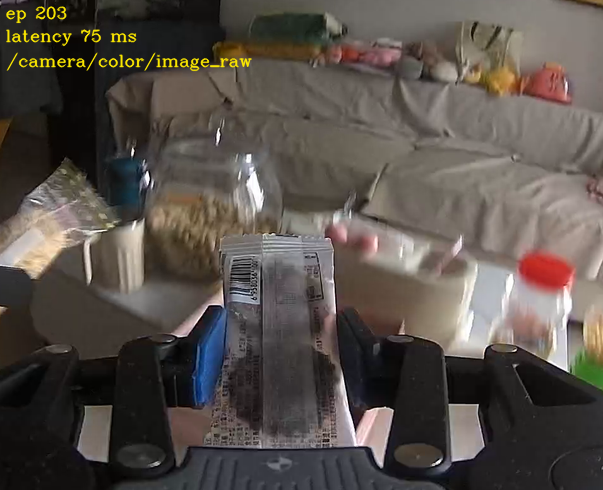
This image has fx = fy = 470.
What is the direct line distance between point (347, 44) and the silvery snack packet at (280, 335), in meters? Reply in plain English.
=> Estimated: 2.35 meters.
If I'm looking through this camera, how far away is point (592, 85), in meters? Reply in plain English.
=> Maybe 1.80 meters.
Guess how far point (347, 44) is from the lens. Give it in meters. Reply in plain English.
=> About 2.23 meters from the camera.
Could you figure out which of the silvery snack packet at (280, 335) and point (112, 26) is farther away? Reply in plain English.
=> Point (112, 26) is more distant.
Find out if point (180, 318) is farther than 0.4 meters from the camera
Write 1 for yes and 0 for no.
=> 1
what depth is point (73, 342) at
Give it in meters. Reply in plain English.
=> Looks like 0.95 meters.
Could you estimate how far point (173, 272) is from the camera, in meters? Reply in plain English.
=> Close to 0.88 meters.
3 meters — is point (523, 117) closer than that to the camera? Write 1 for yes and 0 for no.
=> 1
